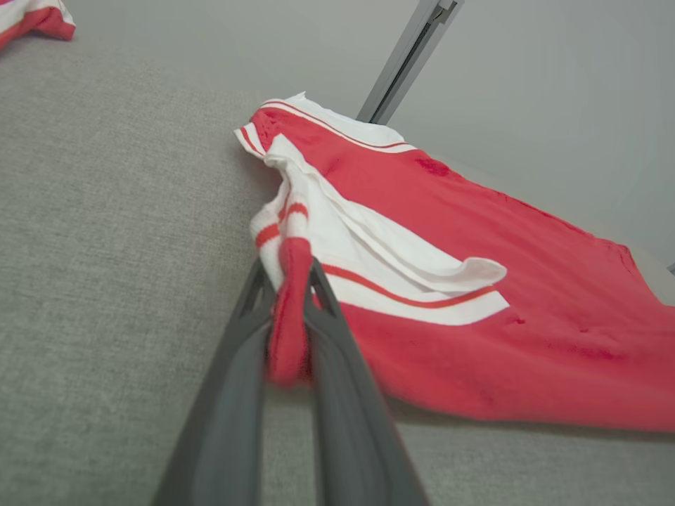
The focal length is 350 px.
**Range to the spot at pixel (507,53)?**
63.9cm

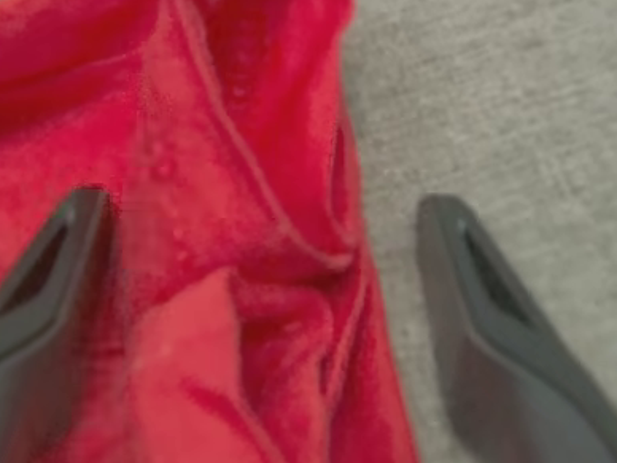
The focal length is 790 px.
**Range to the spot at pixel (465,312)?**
8.4cm

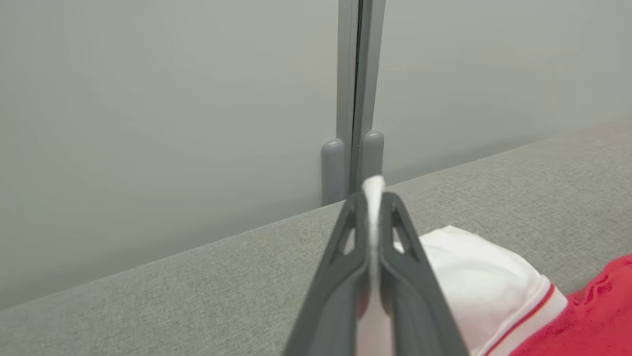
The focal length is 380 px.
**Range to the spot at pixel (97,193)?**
51.4cm

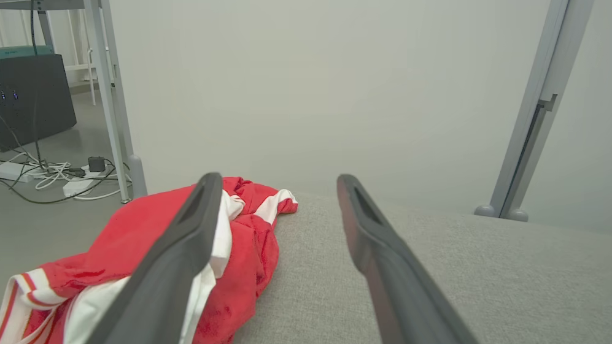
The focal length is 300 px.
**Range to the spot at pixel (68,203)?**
106.6cm

